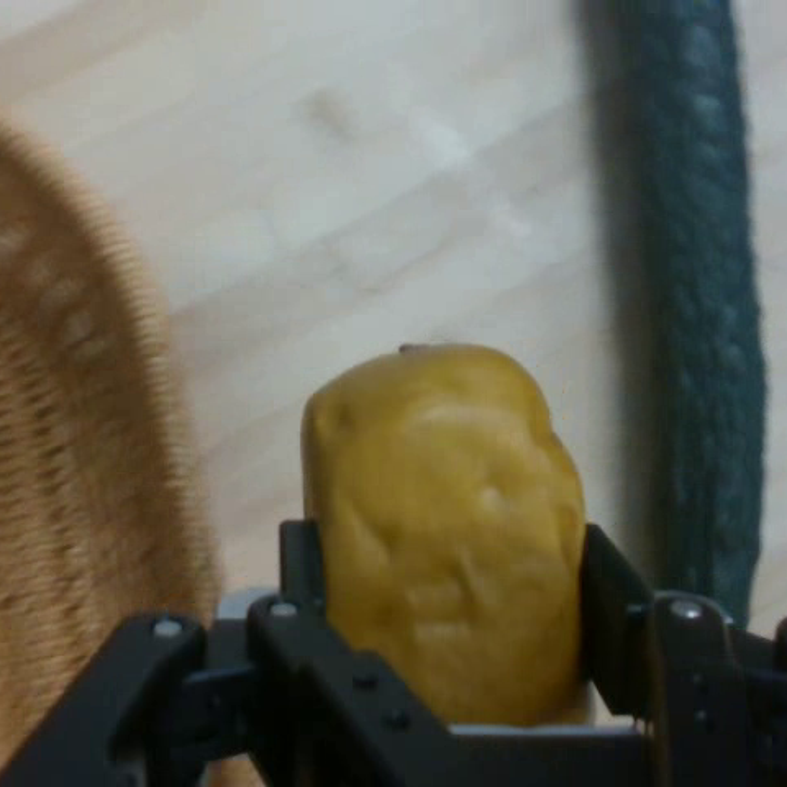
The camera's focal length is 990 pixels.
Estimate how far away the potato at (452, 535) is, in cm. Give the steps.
Physical span ≈ 4.2 cm
Endpoints: (320, 535), (584, 535)
Span in pixels = 584 − 320 = 264 px
Distance from the camera = focal length × physical span / span in pixels = 990 × 4.2 / 264 = 15.8 cm
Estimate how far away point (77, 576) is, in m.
0.329
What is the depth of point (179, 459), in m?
0.263
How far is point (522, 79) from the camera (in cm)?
35.8
